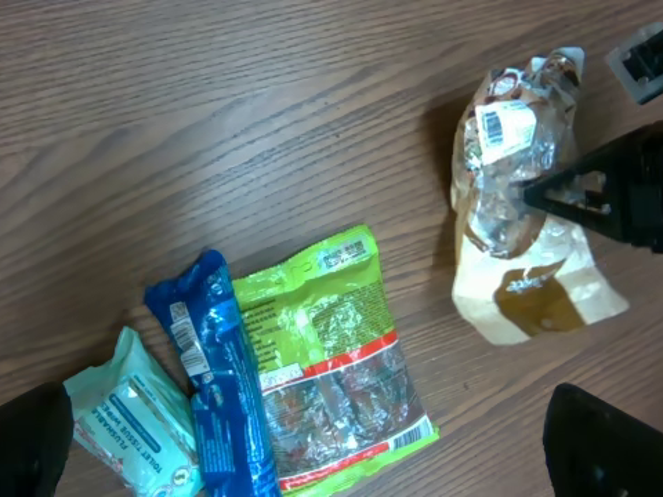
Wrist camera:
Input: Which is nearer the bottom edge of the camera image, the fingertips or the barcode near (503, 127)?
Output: The fingertips.
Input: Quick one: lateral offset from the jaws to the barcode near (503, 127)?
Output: 13.8 centimeters right.
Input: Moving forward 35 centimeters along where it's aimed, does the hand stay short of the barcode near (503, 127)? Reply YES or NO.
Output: NO.
